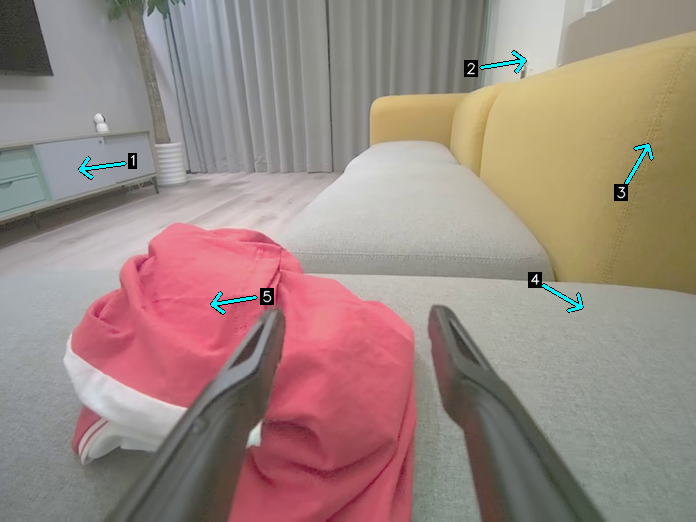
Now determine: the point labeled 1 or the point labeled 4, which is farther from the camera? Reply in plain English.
Looking at the point labeled 1 and the point labeled 4, the one further back is the point labeled 1.
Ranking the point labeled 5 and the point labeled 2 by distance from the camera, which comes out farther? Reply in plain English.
In this photo, of the point labeled 5 and the point labeled 2, the more distant one is the point labeled 2.
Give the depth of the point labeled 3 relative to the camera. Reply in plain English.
The z-distance from the camera to the point labeled 3 is 49 centimetres.
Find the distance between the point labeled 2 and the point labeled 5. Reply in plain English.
The 3D distance between the point labeled 2 and the point labeled 5 comes to 247 centimetres.
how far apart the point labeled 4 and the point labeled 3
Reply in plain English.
The real-world distance between the point labeled 4 and the point labeled 3 is approximately 29 centimetres.
